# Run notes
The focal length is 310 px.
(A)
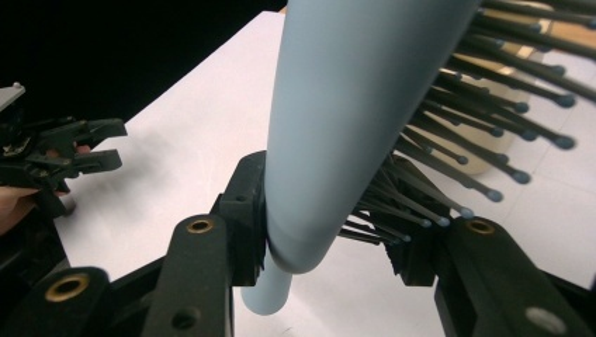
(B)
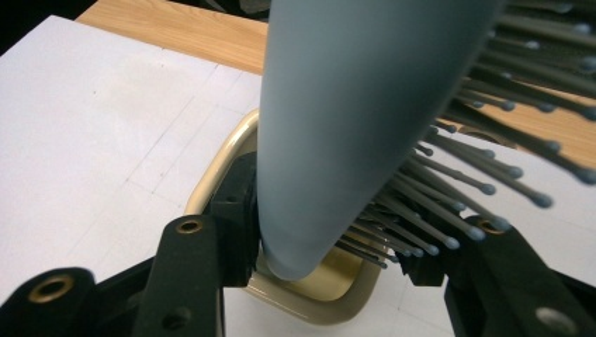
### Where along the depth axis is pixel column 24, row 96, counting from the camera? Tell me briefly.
334 millimetres.

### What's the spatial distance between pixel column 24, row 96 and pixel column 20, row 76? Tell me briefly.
Best guess: 38 millimetres.

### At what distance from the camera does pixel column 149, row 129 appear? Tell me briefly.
Maybe 294 millimetres.

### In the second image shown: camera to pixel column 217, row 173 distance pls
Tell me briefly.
It's roughly 135 millimetres from the lens.

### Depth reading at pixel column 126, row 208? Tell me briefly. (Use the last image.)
The depth is 254 millimetres.

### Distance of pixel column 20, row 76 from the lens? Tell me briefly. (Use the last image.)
The camera is 351 millimetres from pixel column 20, row 76.

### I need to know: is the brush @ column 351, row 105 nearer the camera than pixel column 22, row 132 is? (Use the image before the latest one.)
yes

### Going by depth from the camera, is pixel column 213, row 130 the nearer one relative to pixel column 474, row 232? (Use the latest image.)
no

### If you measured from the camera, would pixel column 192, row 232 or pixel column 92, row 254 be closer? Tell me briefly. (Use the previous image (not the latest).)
Pixel column 192, row 232, I think.

